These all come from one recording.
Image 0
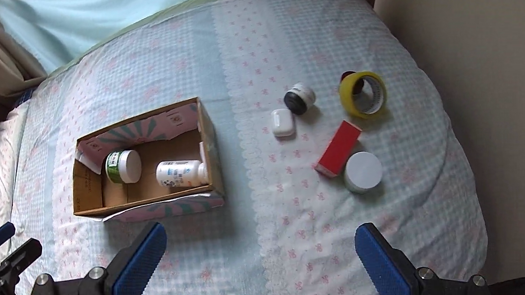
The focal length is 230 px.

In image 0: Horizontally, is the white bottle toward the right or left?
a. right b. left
b. left
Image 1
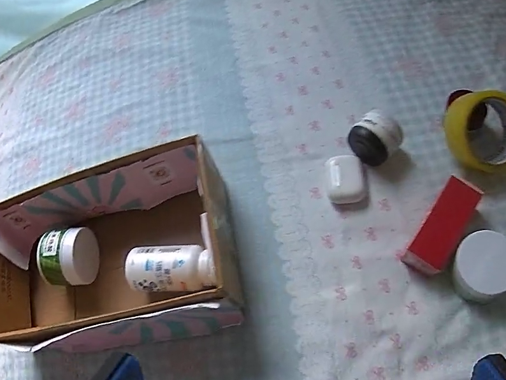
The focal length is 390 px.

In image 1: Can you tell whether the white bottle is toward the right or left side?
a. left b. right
a. left
